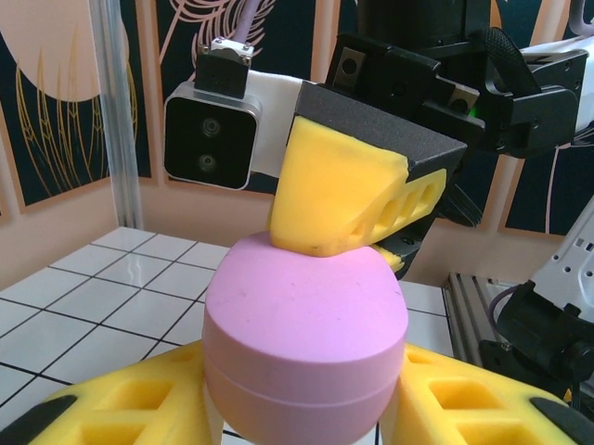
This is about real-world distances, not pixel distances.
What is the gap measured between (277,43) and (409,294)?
0.514 metres

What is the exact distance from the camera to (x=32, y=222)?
63.4 cm

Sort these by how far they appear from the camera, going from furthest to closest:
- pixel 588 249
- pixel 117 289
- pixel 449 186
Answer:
pixel 117 289 → pixel 588 249 → pixel 449 186

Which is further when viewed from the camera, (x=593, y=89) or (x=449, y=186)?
(x=593, y=89)

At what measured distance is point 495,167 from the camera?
2.131ft

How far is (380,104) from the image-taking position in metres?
0.145

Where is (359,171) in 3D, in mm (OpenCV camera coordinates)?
(16, -13, 91)

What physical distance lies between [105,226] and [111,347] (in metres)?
0.406

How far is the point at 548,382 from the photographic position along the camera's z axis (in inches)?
15.68

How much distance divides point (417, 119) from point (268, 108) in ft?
0.238

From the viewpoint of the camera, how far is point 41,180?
64.1cm

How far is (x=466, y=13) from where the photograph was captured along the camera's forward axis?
7.44 inches

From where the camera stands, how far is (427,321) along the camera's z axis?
1.919 ft

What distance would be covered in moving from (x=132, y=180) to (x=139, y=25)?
0.319 m

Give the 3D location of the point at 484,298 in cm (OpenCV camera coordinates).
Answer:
(34.0, 13.4, 65.7)

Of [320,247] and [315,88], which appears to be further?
[315,88]

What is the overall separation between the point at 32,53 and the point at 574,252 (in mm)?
804

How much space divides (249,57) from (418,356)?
0.508 ft

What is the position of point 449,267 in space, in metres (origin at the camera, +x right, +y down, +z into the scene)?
(0.311, 0.086, 0.736)

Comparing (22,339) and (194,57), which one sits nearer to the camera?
(22,339)

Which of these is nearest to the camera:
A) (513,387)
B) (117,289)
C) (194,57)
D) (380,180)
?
(513,387)

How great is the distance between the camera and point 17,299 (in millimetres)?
564

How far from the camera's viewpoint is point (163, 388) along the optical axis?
0.068m
